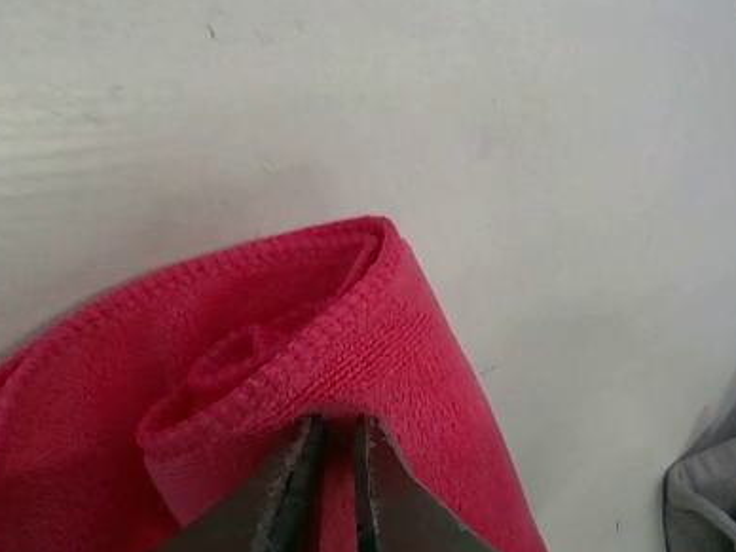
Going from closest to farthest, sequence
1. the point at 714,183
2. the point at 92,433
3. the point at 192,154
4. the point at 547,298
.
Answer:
the point at 92,433 → the point at 192,154 → the point at 547,298 → the point at 714,183

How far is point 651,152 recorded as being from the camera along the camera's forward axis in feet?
1.24

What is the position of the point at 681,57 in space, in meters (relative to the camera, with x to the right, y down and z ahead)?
(0.172, -0.119, 0.404)

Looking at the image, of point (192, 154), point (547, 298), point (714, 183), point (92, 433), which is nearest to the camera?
point (92, 433)

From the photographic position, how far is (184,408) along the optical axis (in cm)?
15.7

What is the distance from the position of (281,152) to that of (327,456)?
3.96 inches

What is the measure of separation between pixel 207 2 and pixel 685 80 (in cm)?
30.9

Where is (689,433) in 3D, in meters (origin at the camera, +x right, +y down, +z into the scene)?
(0.188, 0.092, 0.423)

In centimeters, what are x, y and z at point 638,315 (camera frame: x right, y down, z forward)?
(13.7, 2.0, 37.0)

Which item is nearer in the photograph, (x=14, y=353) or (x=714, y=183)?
(x=14, y=353)

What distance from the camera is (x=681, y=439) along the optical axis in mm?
414

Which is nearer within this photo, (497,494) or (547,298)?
(497,494)

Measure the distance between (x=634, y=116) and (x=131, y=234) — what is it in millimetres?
274

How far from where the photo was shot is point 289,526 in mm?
97

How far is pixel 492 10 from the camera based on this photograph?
0.28 m

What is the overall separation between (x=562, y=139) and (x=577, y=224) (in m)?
0.04

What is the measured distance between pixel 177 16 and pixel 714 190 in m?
0.36

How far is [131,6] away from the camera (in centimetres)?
17.8

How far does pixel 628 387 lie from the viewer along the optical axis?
365 mm

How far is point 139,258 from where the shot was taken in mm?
179

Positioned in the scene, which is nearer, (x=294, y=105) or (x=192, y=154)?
(x=192, y=154)

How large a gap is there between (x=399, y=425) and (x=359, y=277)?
3.1 centimetres

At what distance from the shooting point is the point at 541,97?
0.30 metres
